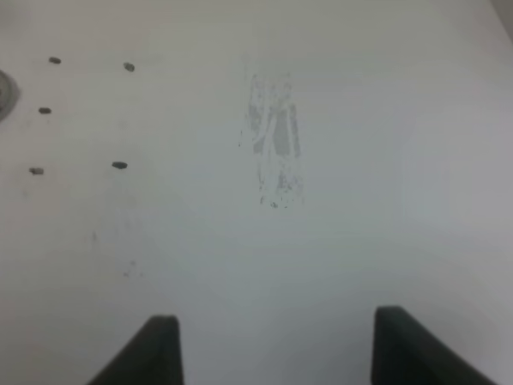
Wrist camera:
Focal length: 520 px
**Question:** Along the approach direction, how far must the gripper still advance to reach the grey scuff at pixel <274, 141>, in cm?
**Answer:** 36.8 centimetres

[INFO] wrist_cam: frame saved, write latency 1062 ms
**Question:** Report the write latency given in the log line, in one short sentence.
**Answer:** The write latency was 1062 ms.

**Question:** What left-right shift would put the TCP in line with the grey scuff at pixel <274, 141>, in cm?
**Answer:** right 2.0 centimetres

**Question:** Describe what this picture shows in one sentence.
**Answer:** A pale, mostly bare surface has a scuffed grey patch near the middle and several small dark oval spots on the left.

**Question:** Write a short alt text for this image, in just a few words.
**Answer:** Worn pale surface with dark spots

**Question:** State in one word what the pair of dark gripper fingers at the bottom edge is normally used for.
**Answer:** Grasping

